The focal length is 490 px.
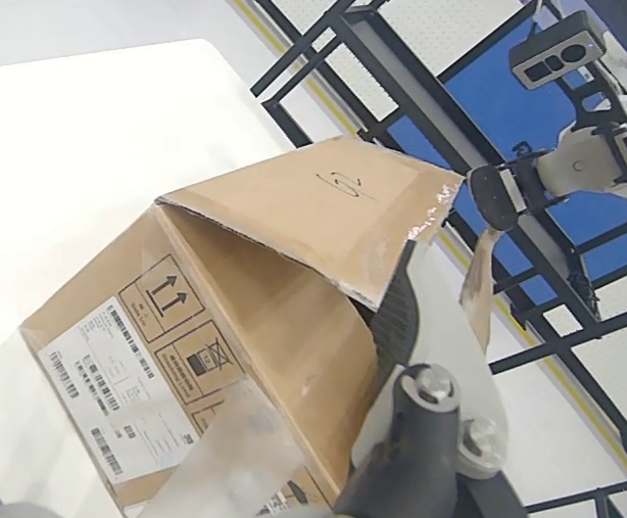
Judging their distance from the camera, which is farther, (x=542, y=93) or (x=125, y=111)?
(x=542, y=93)

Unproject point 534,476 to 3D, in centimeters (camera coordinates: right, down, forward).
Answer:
(94.2, 94.5, 248.9)

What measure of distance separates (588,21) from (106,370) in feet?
1.497

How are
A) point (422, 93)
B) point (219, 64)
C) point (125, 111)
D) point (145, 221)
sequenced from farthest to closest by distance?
point (422, 93)
point (219, 64)
point (125, 111)
point (145, 221)

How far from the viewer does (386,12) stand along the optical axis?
2935mm

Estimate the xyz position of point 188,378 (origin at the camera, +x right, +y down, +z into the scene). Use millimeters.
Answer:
(-63, 63, 252)

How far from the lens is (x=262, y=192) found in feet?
0.912

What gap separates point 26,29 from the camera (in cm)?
136.3

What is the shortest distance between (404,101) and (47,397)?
0.858 meters

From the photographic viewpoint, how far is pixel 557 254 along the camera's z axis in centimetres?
119.4

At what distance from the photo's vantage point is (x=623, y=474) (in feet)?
11.082

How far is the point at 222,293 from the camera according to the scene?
0.777 ft

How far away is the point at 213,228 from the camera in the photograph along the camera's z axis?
25.7 centimetres

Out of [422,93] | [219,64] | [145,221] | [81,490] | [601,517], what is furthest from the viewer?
[601,517]

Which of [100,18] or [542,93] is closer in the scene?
[100,18]

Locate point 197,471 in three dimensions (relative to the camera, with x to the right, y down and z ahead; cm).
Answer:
(-5.1, 9.7, 22.2)

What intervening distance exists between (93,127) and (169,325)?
30.7 cm

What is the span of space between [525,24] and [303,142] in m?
2.001

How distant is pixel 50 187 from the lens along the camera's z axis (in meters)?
0.378

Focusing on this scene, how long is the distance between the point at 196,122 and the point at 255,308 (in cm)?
44.5

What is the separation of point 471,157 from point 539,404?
7.449 feet

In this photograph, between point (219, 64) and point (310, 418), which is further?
point (219, 64)

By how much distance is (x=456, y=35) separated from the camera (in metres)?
2.920
